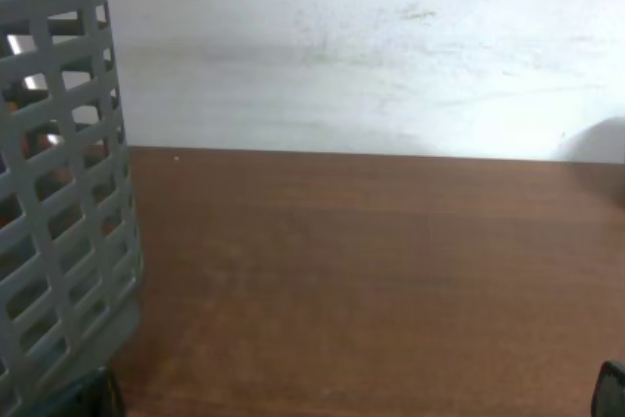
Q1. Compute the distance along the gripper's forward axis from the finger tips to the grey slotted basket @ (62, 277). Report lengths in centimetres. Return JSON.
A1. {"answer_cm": 14.5}

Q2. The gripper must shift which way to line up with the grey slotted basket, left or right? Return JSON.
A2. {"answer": "left"}

